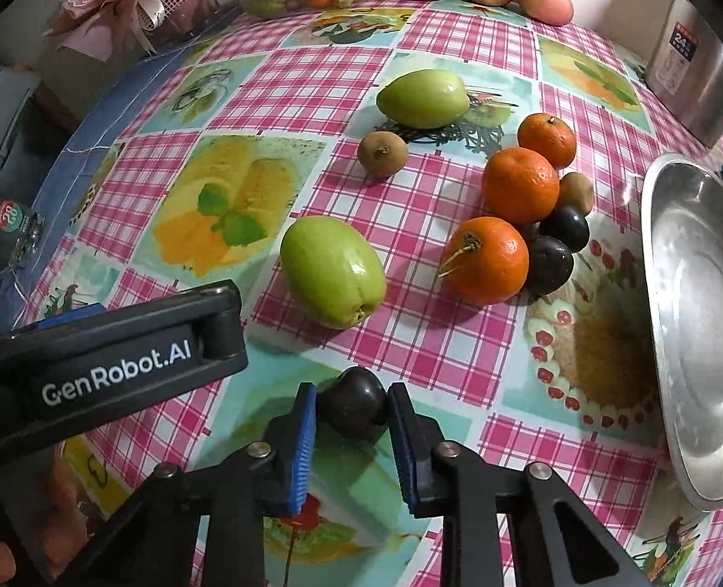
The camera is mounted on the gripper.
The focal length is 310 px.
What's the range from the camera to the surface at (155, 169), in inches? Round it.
8in
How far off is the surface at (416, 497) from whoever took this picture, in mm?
60mm
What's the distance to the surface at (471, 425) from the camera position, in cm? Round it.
12cm
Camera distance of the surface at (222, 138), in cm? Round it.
20cm
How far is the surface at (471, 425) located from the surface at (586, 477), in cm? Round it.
7cm
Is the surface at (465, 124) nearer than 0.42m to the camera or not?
yep
